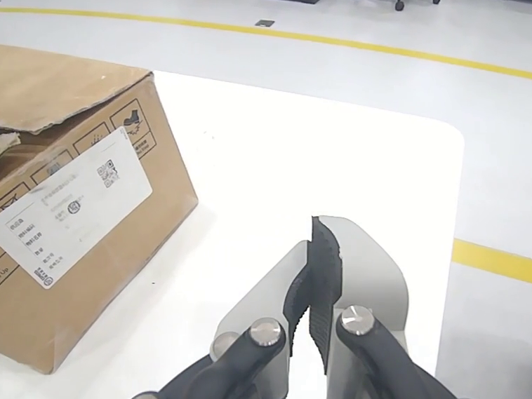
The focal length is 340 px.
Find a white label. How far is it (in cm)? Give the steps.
Position in the image: (55, 224)
Edge pixels: (14, 258), (138, 160)
Size in pixels = sqrt((138 - 14)**2 + (258 - 160)**2) = 158 px
Actual size ~ 12.8 cm
Distance from the camera = focal length * actual size / size in pixels = 340 * 12.8 / 158 = 27.5 cm
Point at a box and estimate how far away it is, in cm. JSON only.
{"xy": [24, 139], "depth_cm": 24.1}
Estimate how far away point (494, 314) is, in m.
1.014
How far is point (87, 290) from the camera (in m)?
0.311
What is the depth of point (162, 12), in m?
2.453
